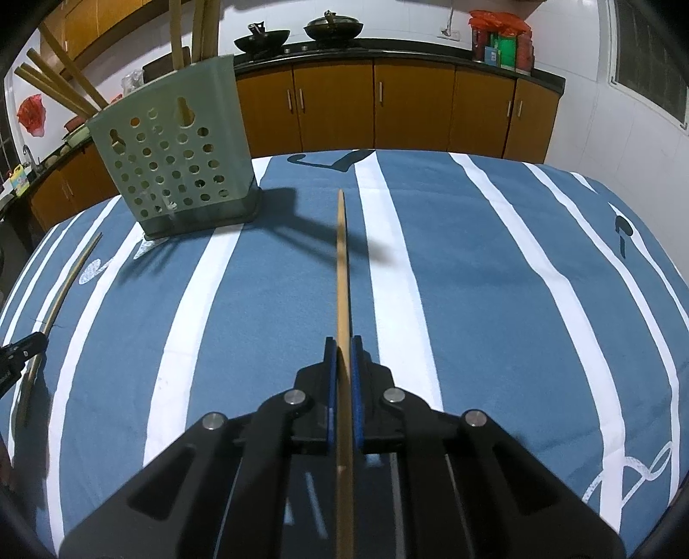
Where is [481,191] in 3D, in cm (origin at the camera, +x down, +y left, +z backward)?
(-9.6, -15.0, -24.7)

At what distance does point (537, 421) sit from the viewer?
98mm

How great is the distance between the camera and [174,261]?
0.634ft

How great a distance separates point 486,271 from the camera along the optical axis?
17.1 centimetres

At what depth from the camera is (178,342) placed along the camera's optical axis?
14.2cm

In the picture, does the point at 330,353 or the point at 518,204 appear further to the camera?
the point at 518,204

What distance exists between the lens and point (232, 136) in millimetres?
165

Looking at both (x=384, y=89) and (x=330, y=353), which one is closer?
(x=330, y=353)

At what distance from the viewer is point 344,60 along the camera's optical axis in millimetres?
916

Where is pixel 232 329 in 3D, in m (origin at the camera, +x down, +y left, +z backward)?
(0.030, 0.067, -0.148)

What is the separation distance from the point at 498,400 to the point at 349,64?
135.6cm

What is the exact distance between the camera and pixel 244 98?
3.345ft

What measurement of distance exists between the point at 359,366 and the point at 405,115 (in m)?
1.406

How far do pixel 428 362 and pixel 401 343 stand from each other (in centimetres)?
1.9

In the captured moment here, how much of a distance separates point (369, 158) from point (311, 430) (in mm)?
300

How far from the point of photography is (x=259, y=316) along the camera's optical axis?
6.08 inches

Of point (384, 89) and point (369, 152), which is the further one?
point (384, 89)

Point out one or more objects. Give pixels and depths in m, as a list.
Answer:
- green perforated holder [176, 163]: 0.166 m
